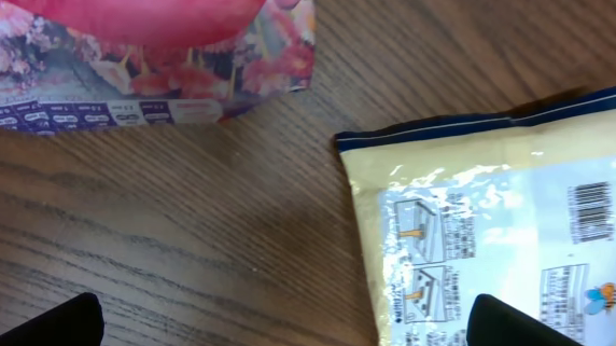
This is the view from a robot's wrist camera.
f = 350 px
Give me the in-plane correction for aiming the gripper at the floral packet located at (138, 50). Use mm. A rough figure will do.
Left: 40 millimetres, then up: 64 millimetres.
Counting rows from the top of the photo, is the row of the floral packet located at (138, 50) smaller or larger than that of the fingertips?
Smaller.
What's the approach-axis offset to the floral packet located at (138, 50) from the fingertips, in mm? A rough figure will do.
37 millimetres.
